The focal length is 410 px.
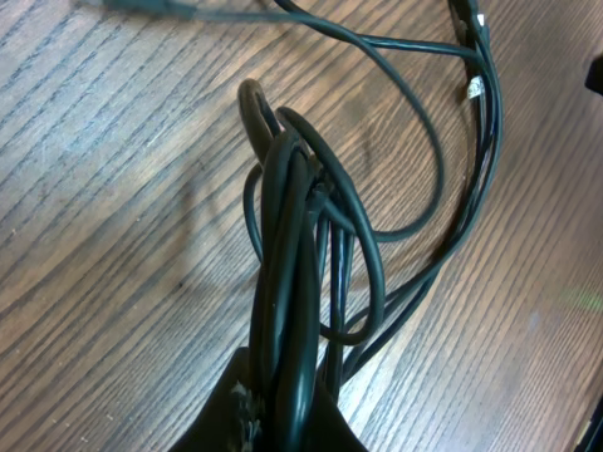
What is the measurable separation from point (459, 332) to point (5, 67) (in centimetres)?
27.2

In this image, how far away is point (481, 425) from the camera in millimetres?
274

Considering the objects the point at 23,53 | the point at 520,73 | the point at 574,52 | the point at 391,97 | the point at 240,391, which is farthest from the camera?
the point at 574,52

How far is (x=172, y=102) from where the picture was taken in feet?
0.585

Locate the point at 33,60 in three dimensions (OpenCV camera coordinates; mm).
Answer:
(-106, -65, 154)

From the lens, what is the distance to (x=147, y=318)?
177 millimetres

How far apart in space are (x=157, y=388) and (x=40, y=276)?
7.0 cm

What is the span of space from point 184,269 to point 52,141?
0.076 meters

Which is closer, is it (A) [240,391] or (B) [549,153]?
(A) [240,391]

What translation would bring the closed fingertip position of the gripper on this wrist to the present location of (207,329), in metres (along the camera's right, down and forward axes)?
(-0.038, 0.015, 0.095)

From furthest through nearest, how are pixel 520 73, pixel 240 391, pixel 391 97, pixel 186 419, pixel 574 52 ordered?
pixel 574 52, pixel 520 73, pixel 391 97, pixel 186 419, pixel 240 391

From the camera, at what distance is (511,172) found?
0.906 feet

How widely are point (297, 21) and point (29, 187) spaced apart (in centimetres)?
14.4

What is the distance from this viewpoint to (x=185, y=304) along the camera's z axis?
185mm

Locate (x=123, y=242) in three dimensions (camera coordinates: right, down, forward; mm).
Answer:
(-77, 7, 172)

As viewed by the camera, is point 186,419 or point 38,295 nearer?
point 38,295

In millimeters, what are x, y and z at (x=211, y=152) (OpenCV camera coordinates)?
(-42, -34, 187)

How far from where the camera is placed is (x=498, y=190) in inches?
10.67

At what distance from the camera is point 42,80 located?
0.510 feet

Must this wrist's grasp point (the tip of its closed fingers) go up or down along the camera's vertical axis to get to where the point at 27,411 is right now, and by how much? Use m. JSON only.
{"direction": "down", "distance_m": 0.041}

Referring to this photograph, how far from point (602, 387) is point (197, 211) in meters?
0.347

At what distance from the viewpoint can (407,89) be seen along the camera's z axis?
23.4 centimetres

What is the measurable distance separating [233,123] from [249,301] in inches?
3.38

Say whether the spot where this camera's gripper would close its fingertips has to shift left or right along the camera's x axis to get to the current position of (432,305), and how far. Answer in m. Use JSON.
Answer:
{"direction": "right", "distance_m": 0.085}

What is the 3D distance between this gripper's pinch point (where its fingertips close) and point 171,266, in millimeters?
102

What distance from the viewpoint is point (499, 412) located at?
0.281 metres

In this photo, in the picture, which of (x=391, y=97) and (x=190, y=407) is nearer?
(x=190, y=407)
